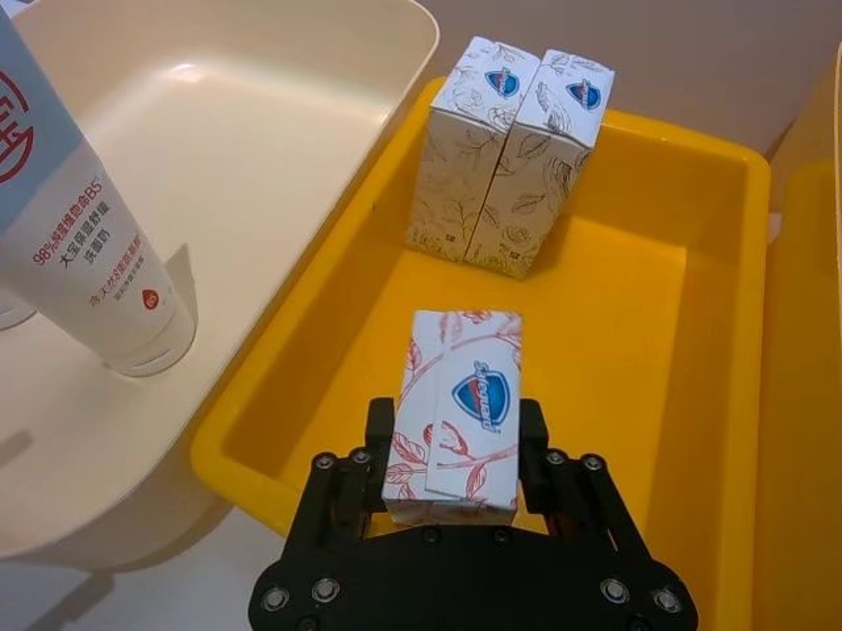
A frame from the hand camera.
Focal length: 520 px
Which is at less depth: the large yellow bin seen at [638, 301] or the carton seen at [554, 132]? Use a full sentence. Looking at the large yellow bin seen at [638, 301] and the carton seen at [554, 132], what sits nearer the lens is the carton.
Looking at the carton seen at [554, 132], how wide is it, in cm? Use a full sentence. Side to side, the width of the carton seen at [554, 132] is about 3.3 centimetres.
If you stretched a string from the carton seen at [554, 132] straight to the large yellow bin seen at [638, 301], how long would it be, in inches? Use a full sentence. The direct distance between the carton seen at [554, 132] and the large yellow bin seen at [638, 301] works out to 4.8 inches.
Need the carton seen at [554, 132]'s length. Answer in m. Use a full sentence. The real-world length of the carton seen at [554, 132] comes to approximately 0.112 metres.
